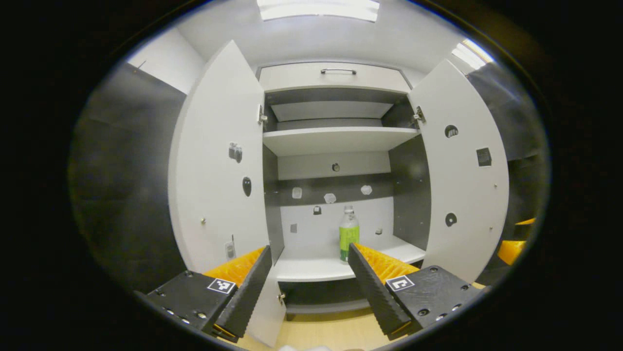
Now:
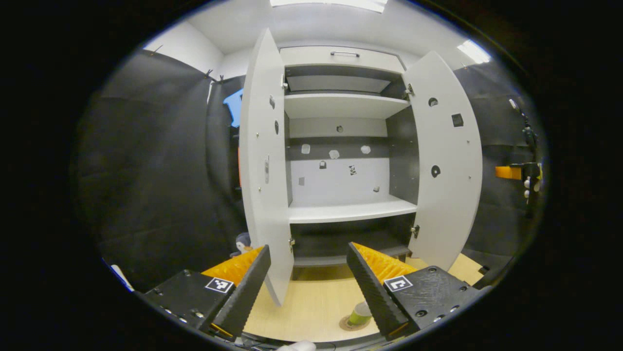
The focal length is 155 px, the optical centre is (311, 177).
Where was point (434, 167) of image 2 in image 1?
[449, 215]
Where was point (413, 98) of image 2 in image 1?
[423, 126]
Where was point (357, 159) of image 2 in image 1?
[357, 201]
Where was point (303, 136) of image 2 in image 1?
[294, 177]
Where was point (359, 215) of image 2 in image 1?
hidden
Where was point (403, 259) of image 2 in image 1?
hidden
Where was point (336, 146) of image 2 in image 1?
[332, 189]
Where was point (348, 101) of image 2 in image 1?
[344, 135]
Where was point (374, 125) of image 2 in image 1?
[375, 160]
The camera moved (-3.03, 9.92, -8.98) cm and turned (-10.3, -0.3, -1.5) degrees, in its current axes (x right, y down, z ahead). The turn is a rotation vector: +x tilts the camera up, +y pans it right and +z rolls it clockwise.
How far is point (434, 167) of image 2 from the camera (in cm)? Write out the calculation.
Match in image 1: (449, 215)
Lens distortion: too large to triangulate
Depth ≈ 36.5 cm
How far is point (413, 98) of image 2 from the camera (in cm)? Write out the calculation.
Match in image 1: (423, 126)
Lens distortion: too large to triangulate
Depth ≈ 39.9 cm
